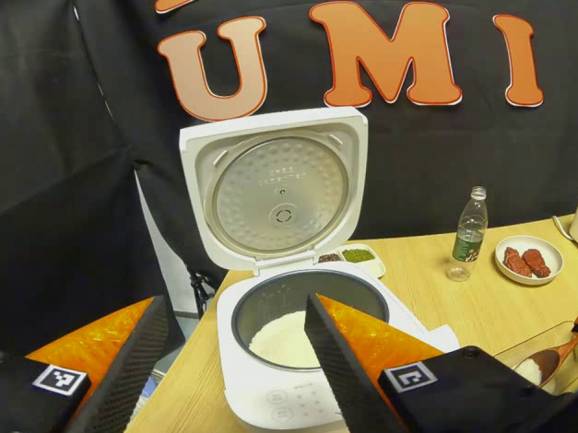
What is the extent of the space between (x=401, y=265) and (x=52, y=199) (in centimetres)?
85.1

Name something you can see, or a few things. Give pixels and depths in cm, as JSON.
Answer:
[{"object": "white rice cooker", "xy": [299, 351], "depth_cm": 40.6}]

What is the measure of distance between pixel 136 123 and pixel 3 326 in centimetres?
77.6

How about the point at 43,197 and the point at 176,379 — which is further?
the point at 43,197

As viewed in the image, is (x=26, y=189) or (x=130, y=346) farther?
(x=26, y=189)

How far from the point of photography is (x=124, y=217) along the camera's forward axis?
0.825m

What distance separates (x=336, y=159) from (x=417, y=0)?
0.557m

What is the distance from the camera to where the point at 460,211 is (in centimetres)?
73.1

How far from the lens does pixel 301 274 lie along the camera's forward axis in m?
0.450

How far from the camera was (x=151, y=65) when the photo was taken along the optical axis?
69.8 centimetres

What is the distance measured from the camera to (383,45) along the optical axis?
556mm

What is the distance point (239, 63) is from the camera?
647 mm

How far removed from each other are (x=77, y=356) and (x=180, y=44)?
0.851 metres

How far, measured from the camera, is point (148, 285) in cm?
95.2

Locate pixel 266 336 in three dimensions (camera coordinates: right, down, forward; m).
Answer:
(-0.026, 0.219, 0.437)

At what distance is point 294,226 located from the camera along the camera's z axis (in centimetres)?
42.7

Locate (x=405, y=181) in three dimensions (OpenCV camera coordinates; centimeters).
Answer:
(30.8, -9.5, 72.7)

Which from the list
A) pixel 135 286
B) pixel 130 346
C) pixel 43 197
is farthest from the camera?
pixel 135 286
